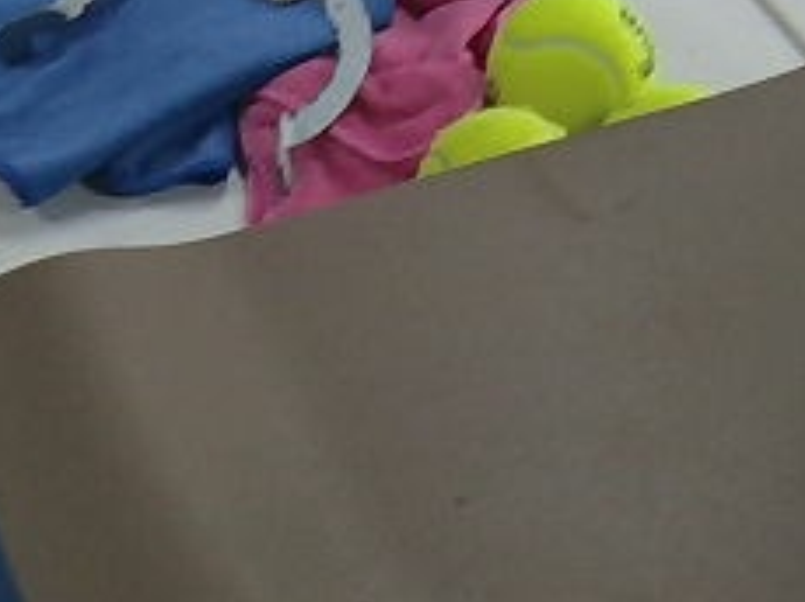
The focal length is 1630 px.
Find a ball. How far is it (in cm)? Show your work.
Position in the image: (575, 50)
Edges: (503, 29), (644, 82)
Span in pixels = √((644 - 503)² + (82 - 29)²) = 151 px
Real span ≈ 6.1 cm
Depth = focal length · real span / span in pixels = 1630 · 6.1 / 151 = 65.8 cm
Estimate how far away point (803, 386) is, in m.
0.468
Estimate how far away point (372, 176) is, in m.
0.649
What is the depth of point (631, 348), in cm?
47.4
